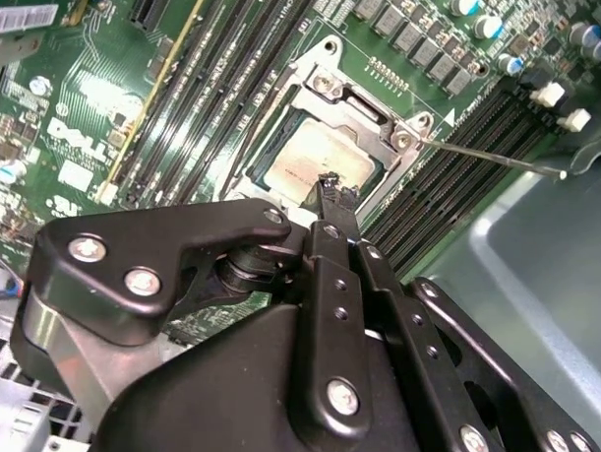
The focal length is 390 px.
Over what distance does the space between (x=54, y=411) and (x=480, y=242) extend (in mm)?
264

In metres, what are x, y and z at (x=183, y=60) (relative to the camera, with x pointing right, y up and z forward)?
(-0.049, 0.069, 0.160)

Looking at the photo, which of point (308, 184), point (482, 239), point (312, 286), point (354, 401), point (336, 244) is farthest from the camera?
point (482, 239)

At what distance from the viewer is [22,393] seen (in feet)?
0.749

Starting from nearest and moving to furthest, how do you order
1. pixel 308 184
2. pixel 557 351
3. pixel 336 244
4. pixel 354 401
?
pixel 354 401 → pixel 336 244 → pixel 557 351 → pixel 308 184

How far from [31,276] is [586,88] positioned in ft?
0.741

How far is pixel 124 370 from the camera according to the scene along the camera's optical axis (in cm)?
6.4

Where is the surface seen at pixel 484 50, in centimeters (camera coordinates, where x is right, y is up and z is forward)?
(8.0, 7.7, 16.8)

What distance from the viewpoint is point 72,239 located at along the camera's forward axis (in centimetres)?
6.9

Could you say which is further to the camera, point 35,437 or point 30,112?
point 35,437

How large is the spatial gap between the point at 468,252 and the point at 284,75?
0.132 m

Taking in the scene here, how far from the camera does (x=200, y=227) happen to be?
0.092 meters

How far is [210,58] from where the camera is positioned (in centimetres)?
16.0

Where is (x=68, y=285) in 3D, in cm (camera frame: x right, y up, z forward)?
(-3.9, -1.0, 6.4)

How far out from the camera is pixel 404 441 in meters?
0.069

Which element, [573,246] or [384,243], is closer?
[573,246]

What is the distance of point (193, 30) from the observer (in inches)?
6.10

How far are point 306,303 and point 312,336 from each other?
0.014 meters

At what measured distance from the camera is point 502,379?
95 millimetres

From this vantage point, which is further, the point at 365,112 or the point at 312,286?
the point at 365,112

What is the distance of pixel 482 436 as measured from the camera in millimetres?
68

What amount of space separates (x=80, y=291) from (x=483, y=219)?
7.94 inches

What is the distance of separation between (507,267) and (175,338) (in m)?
0.193
